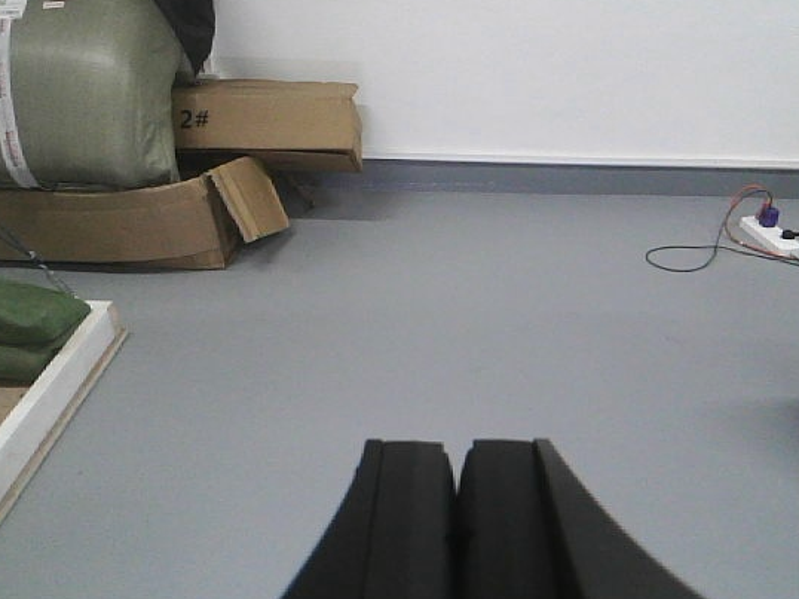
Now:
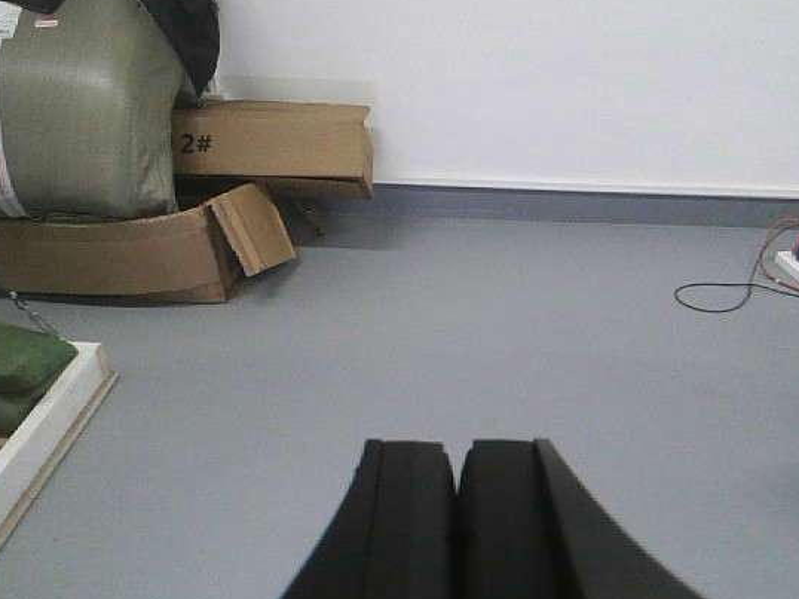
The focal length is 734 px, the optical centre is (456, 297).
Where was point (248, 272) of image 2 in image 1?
[246, 239]
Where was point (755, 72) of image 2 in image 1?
[718, 47]
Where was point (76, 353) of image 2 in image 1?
[90, 310]
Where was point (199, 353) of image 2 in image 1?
[203, 312]
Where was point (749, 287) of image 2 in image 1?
[714, 249]
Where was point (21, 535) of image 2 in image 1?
[48, 468]
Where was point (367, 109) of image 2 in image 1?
[355, 86]
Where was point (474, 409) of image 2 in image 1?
[459, 357]
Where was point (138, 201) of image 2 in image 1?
[143, 171]
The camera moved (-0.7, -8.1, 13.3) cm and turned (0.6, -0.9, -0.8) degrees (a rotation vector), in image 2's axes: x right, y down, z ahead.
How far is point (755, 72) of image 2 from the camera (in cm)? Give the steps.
Same point in image 1: (718, 47)
Lens distortion: small
With the camera's turn undone = (718, 47) rotated by (-0.6, 0.9, 0.8) degrees = (734, 58)
Parallax in x = 734 - 755 = -21 px
Pixels from centre = 734 - 456 = 278 px
Depth = (focal length * move right - pixels from centre * move ahead) / parallax = (734 * (-0.7) - 278 * 13.3) / (-21) = (-513.8 - 3697.4) / (-21) = -4211.2 / (-21) = 200.5 cm
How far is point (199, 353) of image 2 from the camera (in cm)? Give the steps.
Same point in image 1: (203, 312)
Lens distortion: small
With the camera's turn undone = (203, 312) rotated by (-0.6, 0.9, 0.8) degrees = (216, 316)
Parallax in y = 316 - 353 = -37 px
Pixels from centre = 316 - 297 = 19 px
Depth = (focal length * move down - pixels from centre * move ahead) / parallax = (734 * (-8.1) - 19 * 13.3) / (-37) = (-5945.4 - 252.7) / (-37) = -6198.1 / (-37) = 167.5 cm
